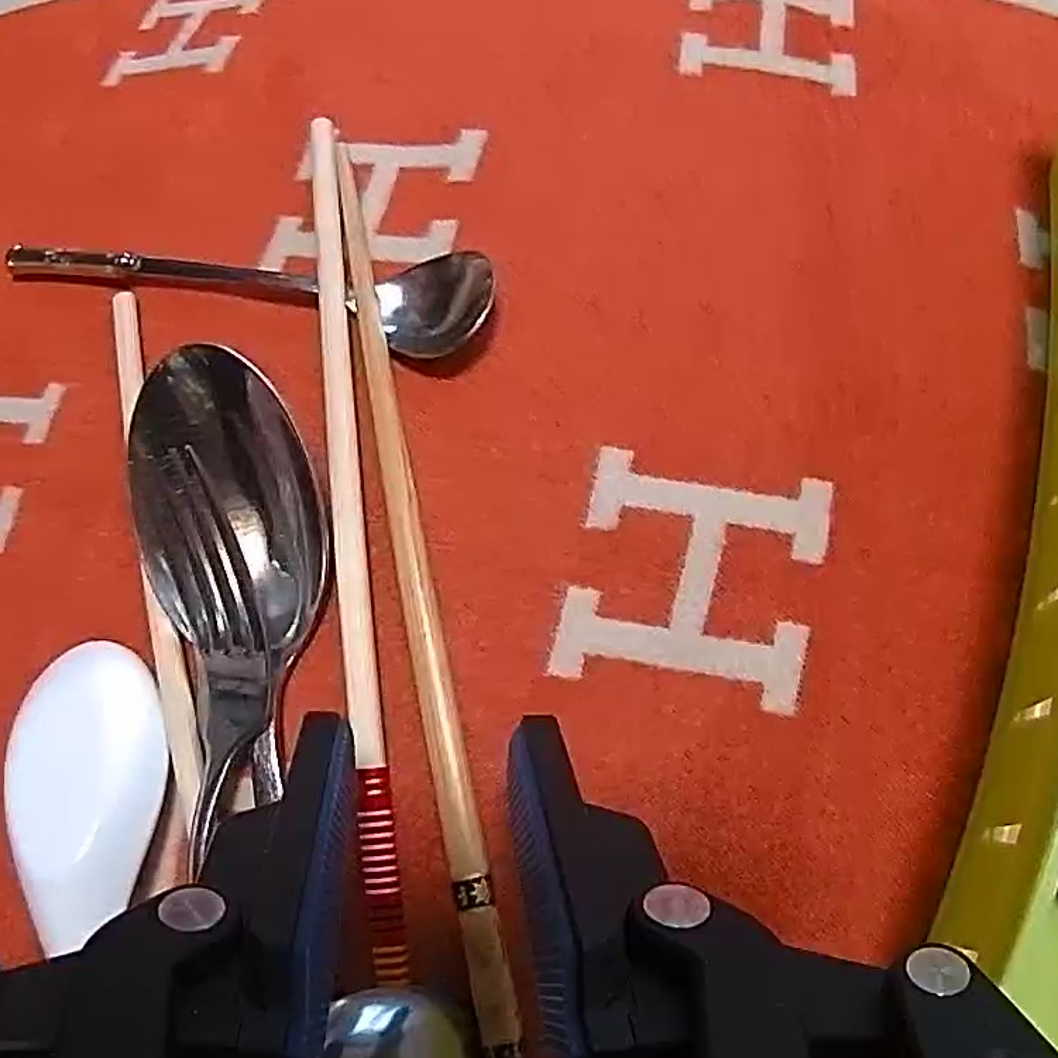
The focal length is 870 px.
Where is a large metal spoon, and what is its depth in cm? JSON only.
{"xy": [227, 470], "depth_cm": 16.1}
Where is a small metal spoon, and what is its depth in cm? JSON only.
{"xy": [439, 301], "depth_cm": 17.3}
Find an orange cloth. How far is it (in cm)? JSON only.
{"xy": [672, 230], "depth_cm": 17.5}
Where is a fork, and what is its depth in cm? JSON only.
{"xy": [233, 666], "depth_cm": 15.8}
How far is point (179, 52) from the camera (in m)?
0.232
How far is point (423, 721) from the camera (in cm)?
15.3
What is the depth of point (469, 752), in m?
0.153
